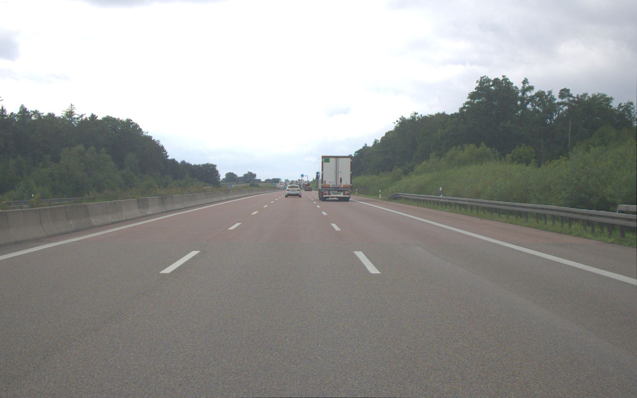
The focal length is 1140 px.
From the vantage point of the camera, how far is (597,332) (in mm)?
11743

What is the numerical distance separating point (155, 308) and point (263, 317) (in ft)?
5.35

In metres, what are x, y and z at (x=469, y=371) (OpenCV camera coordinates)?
(1.26, 1.45, 9.39)

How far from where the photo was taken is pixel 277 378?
882 cm

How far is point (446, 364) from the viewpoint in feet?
31.9

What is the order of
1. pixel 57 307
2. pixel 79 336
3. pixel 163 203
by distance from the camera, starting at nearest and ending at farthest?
pixel 79 336, pixel 57 307, pixel 163 203

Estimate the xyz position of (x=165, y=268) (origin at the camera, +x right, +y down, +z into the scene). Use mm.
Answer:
(-2626, 1271, 19795)

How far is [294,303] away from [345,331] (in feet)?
8.27

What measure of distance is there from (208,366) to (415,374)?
5.76ft

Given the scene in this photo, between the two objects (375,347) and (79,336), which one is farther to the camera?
(79,336)

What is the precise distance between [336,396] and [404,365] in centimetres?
158

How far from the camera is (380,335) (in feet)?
37.6

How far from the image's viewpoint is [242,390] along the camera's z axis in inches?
335

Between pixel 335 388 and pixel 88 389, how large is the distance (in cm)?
184

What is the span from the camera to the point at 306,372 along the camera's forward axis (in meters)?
9.23

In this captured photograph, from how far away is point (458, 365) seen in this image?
9.59m

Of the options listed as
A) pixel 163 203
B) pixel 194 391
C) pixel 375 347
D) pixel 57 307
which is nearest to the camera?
pixel 194 391

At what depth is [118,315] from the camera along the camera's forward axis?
43.1ft

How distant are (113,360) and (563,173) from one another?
1771 inches

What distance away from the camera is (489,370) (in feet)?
30.7

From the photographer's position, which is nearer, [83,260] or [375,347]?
[375,347]

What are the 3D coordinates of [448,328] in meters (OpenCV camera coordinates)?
(1.39, 1.40, 11.98)

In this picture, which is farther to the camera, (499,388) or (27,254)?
(27,254)
